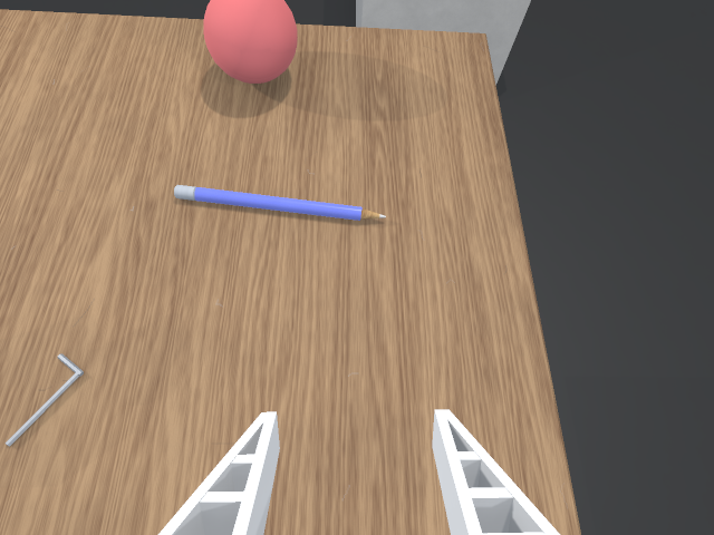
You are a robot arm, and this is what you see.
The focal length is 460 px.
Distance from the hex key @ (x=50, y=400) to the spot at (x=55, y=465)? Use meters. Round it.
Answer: ~0.03m
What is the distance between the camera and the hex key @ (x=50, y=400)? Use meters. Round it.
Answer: ~0.24m
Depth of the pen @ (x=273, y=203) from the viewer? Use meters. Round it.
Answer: ~0.30m
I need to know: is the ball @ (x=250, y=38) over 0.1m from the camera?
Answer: yes
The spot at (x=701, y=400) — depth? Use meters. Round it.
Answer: ~1.16m
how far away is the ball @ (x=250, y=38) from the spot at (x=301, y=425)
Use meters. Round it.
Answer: ~0.25m
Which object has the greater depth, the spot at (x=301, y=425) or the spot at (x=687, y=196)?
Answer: the spot at (x=687, y=196)
